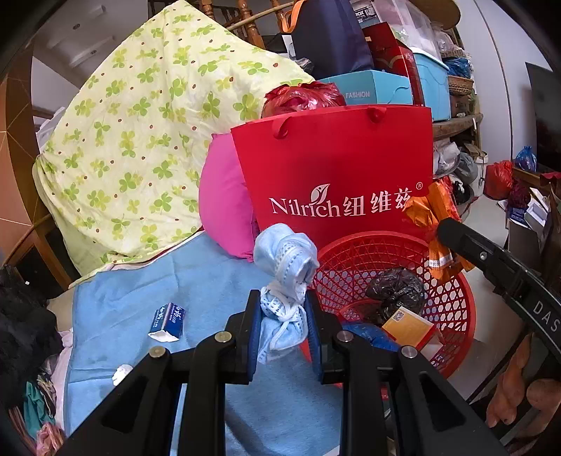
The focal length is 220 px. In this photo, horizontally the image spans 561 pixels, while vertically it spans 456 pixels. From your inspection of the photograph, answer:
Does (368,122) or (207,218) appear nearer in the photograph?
(368,122)

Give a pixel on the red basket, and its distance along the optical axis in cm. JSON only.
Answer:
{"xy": [452, 308], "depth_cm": 21.0}

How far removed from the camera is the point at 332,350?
0.07 metres

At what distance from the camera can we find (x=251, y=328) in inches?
3.48

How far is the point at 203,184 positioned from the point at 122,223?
1.740 ft

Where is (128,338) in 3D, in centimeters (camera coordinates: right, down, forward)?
(-39.7, 25.5, 41.7)

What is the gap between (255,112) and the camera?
0.57m

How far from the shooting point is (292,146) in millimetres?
291

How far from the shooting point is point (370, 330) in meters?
0.20

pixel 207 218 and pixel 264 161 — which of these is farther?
pixel 207 218

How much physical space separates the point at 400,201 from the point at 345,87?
418mm

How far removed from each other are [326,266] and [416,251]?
0.472 ft

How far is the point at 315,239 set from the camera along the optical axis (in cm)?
38.9

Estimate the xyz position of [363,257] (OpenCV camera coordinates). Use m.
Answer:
(0.132, 0.026, 0.322)

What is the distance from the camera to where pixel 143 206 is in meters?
0.88

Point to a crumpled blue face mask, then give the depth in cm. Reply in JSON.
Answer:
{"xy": [285, 266], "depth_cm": 10.3}

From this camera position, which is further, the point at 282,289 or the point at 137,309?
the point at 137,309

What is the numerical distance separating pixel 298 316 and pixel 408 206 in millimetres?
103

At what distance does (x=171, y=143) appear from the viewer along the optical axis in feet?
2.87
